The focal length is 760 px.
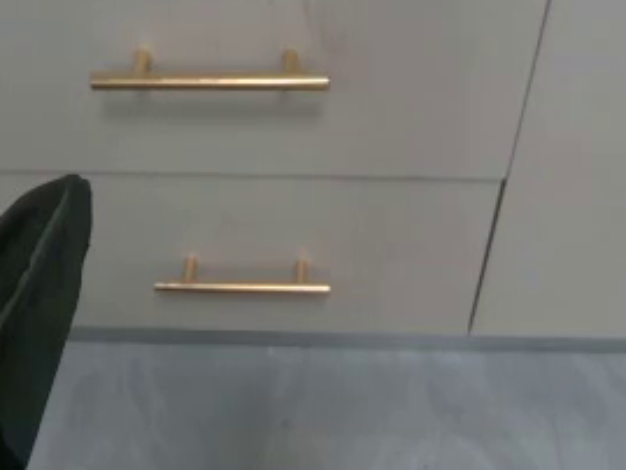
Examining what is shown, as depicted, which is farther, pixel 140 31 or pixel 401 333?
pixel 401 333

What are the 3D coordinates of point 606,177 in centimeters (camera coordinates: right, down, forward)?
(21.8, -4.3, 56.1)

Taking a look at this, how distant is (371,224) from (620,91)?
8.62 inches

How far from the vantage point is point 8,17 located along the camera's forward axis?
0.46m

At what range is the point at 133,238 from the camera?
0.65 metres

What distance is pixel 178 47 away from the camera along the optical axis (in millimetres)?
479

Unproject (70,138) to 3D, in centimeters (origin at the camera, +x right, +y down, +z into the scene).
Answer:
(-17.5, -7.1, 55.3)

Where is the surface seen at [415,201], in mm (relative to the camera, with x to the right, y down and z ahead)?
(80, -27, 594)

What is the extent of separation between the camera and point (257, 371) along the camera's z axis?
760 millimetres

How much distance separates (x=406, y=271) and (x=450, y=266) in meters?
0.04

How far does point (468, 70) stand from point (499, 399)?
36.5 centimetres

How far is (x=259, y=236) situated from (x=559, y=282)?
0.27 metres

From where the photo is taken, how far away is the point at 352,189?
1.923ft

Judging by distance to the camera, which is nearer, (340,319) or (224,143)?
(224,143)

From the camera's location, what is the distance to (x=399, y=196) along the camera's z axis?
23.19 inches

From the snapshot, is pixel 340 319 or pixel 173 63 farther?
pixel 340 319

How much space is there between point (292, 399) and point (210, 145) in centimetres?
29.7

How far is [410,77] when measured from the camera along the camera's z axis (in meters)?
0.49

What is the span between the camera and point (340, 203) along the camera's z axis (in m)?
0.60

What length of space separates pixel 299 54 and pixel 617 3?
0.632 feet

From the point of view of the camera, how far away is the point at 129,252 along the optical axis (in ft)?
2.19
